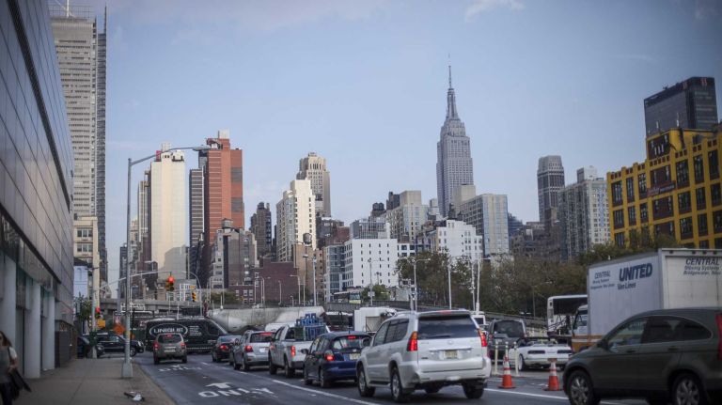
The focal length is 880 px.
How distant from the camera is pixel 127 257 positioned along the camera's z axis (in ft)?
144

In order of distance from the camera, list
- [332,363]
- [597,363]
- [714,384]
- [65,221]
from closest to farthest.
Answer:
[714,384], [597,363], [332,363], [65,221]

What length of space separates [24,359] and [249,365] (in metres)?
9.02

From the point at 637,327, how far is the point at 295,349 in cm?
1788

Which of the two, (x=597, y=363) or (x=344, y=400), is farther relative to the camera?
(x=344, y=400)

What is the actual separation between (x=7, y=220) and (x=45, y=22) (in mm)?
13068

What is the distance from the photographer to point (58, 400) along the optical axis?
22.9 meters

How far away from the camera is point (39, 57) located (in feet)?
111

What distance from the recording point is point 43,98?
36.2m

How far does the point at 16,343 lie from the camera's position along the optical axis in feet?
112

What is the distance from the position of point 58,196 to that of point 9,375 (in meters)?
34.7

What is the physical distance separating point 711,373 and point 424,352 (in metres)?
6.77

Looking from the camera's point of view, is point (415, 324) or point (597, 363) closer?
point (597, 363)

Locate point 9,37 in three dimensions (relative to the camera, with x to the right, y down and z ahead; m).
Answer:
(-10.00, -4.71, 25.17)

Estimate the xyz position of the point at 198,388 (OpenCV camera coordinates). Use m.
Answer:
(-5.11, 5.87, 27.89)

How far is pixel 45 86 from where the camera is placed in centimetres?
3694

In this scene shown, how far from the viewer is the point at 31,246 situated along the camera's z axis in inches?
1312

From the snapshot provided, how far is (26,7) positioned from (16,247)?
309 inches

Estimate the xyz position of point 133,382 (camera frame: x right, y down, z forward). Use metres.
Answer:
(-7.99, 6.35, 31.12)

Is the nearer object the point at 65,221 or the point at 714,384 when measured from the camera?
the point at 714,384

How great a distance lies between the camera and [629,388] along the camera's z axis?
14.5 meters

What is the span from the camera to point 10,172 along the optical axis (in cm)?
2552

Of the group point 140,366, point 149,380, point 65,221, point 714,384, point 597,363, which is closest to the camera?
point 714,384
